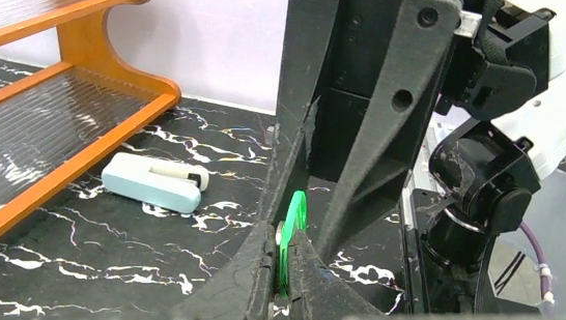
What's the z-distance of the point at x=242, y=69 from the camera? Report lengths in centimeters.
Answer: 68.9 centimeters
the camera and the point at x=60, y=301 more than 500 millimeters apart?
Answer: no
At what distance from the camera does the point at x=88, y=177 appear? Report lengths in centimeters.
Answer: 49.3 centimeters
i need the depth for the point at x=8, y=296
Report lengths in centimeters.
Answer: 35.7 centimeters
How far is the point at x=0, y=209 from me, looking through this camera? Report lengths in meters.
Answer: 0.406 meters
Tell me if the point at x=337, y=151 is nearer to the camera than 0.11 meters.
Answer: no
